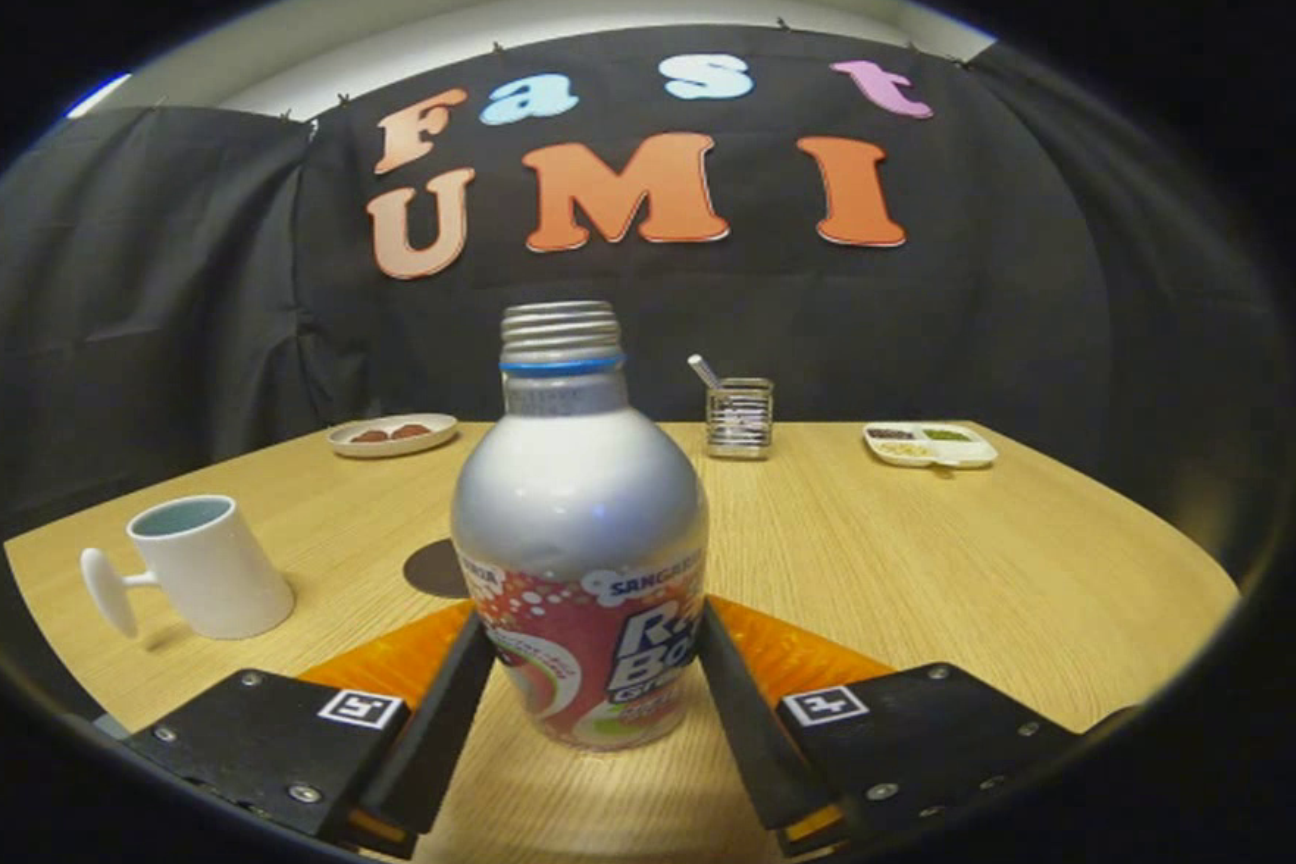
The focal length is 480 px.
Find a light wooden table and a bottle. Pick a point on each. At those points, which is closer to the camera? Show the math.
Light wooden table: at (951, 567), depth ~ 25.9 cm
Bottle: at (581, 538), depth ~ 9.8 cm
Compare the depths: 9.8 < 25.9
Closer: bottle
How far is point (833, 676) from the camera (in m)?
0.09
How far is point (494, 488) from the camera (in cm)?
10.5
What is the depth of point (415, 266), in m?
1.05
